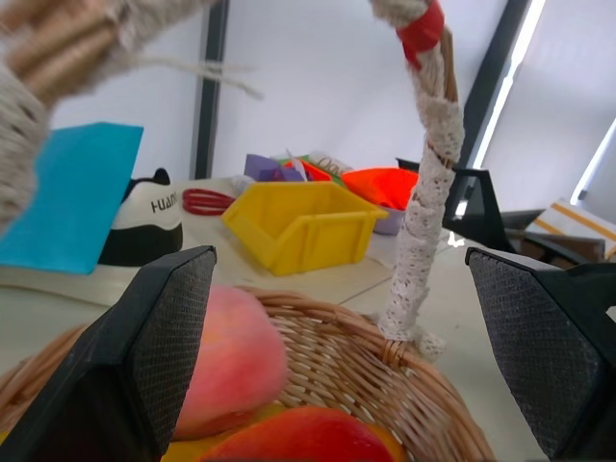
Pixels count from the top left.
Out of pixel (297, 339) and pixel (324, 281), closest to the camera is pixel (297, 339).
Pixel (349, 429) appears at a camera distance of 12.9 centimetres.
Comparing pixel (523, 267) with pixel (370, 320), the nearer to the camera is pixel (523, 267).
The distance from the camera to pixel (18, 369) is 14.4 centimetres.
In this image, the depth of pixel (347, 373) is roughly 21.8 centimetres.
